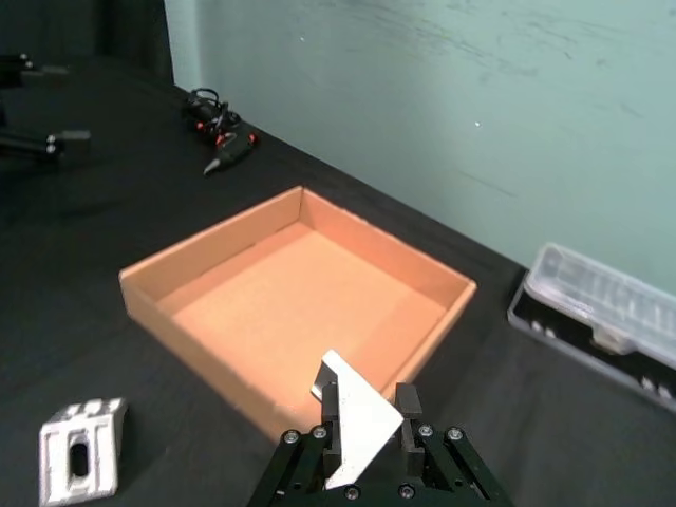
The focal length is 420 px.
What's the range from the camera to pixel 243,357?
30.3 centimeters
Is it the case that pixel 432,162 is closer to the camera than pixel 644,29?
no
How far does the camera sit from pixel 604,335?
33.6 centimeters
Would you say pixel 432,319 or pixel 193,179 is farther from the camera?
pixel 193,179
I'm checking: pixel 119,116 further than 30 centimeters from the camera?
yes
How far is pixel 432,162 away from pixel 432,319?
46.8 centimeters
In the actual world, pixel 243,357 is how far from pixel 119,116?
44.0 centimeters
